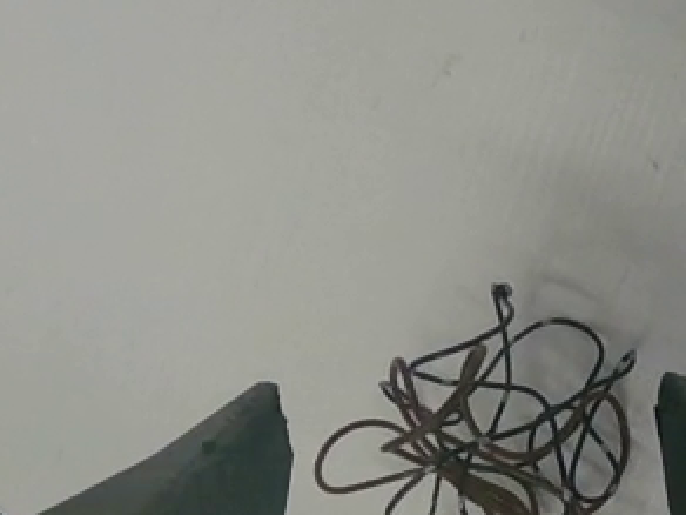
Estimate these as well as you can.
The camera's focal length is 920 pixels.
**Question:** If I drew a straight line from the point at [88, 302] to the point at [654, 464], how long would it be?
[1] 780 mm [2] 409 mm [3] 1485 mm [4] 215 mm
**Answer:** 4

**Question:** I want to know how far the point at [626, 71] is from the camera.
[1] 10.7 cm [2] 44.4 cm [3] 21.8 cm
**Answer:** 3

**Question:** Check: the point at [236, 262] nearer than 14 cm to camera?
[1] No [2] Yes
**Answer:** 1

